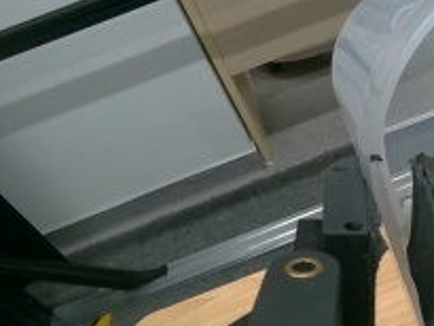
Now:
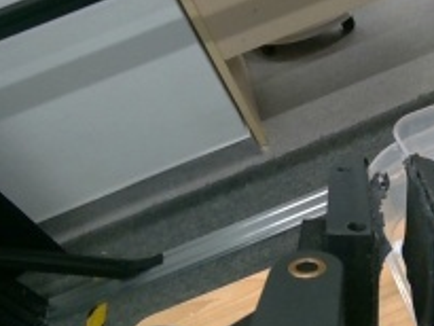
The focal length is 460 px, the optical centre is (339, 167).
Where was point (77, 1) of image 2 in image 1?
[90, 17]
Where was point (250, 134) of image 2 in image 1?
[256, 149]
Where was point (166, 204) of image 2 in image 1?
[171, 217]
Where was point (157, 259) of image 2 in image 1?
[162, 270]
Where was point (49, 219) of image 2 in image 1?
[56, 230]
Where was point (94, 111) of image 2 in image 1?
[103, 124]
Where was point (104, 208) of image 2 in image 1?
[111, 220]
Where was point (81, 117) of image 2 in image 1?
[91, 130]
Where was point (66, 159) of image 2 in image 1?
[75, 171]
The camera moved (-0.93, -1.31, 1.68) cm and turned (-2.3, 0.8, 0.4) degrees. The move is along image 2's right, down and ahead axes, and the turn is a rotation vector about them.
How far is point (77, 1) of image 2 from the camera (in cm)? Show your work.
Same point in image 1: (90, 17)
Lens distortion: small
With the camera's turn undone = (90, 17) rotated by (2.3, -0.8, -0.4) degrees = (77, -3)
Shift in y = -3 - 1 = -4 px, too small to triangulate
Depth ≈ 75.6 cm
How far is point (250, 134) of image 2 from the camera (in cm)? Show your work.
Same point in image 1: (256, 149)
Lens distortion: small
With the camera's turn undone = (256, 149) rotated by (2.3, -0.8, -0.4) degrees = (249, 131)
Shift in y = 131 - 134 = -3 px, too small to triangulate
Depth ≈ 137.9 cm
